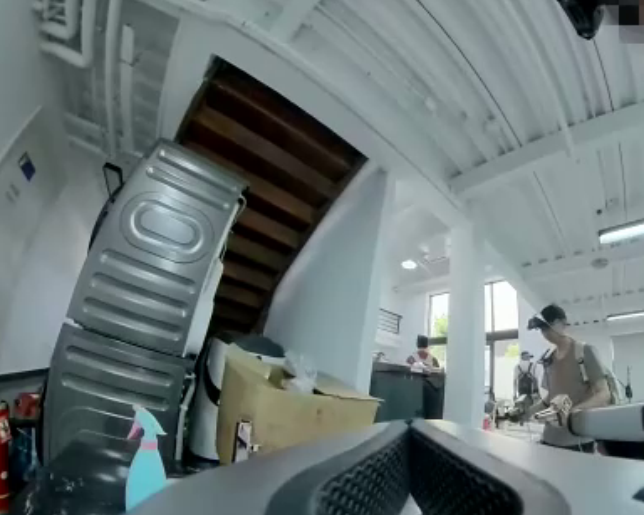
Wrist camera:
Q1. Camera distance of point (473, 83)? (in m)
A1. 1.28

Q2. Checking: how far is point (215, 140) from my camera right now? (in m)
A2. 1.80

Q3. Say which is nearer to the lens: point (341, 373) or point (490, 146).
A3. point (341, 373)

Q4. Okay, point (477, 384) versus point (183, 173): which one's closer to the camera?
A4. point (183, 173)

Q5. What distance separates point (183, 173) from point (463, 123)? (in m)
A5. 1.74

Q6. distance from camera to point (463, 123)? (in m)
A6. 1.56

